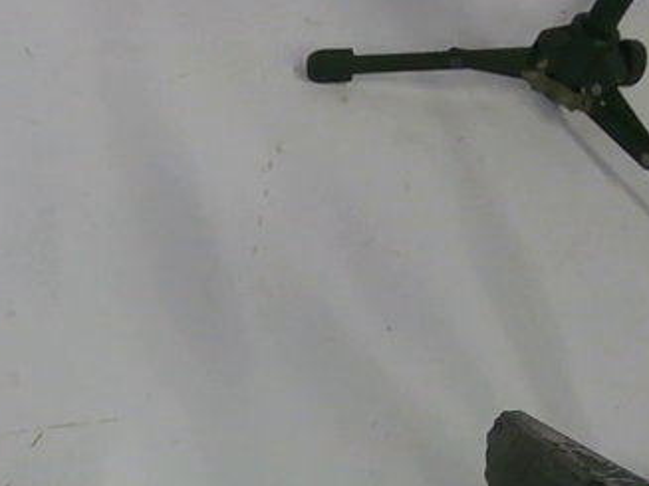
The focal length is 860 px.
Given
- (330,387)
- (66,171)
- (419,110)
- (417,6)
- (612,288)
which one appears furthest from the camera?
(417,6)

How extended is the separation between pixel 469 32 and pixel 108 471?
29.6 cm

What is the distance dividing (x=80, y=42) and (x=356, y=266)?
0.540ft

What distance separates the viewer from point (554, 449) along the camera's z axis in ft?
0.403

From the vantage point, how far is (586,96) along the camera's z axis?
41.7 cm

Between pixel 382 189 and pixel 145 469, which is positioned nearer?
pixel 145 469

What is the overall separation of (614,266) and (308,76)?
0.528 ft

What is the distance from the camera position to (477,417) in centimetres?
32.3

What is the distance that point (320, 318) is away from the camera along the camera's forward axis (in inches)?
13.06

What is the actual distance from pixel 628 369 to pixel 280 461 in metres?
0.151

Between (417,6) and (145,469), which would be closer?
(145,469)

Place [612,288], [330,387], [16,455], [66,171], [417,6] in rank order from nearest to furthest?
1. [16,455]
2. [330,387]
3. [66,171]
4. [612,288]
5. [417,6]

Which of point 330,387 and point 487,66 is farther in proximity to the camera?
point 487,66

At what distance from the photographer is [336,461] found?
0.298 metres

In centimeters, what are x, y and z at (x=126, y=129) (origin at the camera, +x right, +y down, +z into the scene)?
(-8.6, -4.8, 36.6)

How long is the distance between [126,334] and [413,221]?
13.5 centimetres

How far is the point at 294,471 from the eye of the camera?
291mm

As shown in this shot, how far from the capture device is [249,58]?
16.13 inches

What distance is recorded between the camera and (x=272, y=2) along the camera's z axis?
1.434 ft

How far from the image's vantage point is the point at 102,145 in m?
0.357

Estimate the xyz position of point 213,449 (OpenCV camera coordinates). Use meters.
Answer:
(-0.039, 0.072, 0.289)

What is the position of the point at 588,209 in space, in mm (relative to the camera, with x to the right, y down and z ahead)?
(118, -14, 402)

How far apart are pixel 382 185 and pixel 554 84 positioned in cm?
10.5
